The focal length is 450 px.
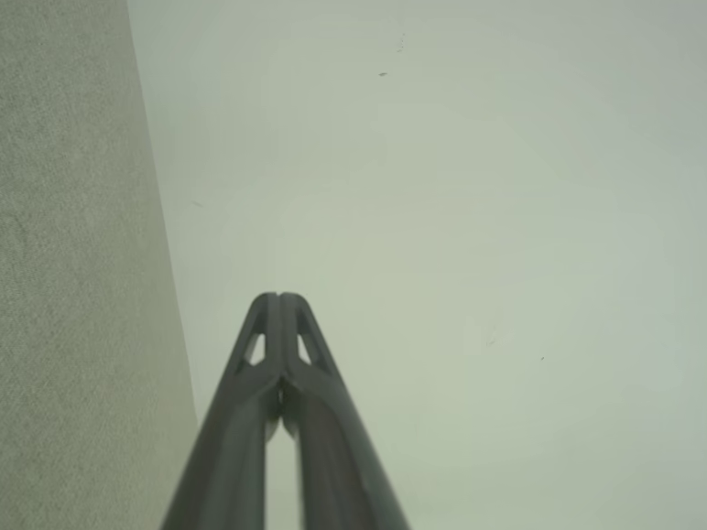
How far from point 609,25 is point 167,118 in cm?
50.8

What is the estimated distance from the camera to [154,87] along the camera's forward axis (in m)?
0.535

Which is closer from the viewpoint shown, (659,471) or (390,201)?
(390,201)

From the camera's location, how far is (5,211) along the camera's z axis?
0.167 m

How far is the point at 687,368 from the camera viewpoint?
2.415 feet

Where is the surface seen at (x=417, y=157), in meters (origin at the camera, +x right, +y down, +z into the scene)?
(0.077, -0.132, 0.582)

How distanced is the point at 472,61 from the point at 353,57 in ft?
0.437

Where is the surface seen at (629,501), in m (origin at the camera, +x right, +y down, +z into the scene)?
(0.493, 0.426, 0.855)

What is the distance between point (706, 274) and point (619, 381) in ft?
0.623

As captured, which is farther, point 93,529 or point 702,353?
point 702,353

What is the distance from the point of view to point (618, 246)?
2.122 feet

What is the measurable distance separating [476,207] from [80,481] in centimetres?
53.6

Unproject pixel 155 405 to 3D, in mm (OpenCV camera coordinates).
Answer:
(-178, 128, 371)

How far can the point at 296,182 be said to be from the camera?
0.584m

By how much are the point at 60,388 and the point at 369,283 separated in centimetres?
46.4

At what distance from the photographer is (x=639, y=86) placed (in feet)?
1.821

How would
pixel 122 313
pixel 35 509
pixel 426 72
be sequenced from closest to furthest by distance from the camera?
1. pixel 35 509
2. pixel 122 313
3. pixel 426 72

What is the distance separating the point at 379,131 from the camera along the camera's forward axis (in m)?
0.572

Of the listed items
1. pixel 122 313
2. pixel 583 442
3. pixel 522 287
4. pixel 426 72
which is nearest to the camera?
pixel 122 313

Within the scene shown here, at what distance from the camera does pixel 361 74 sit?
1.818 ft

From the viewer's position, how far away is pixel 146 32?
0.505 metres

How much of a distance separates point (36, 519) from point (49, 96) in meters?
0.218

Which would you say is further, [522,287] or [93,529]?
[522,287]
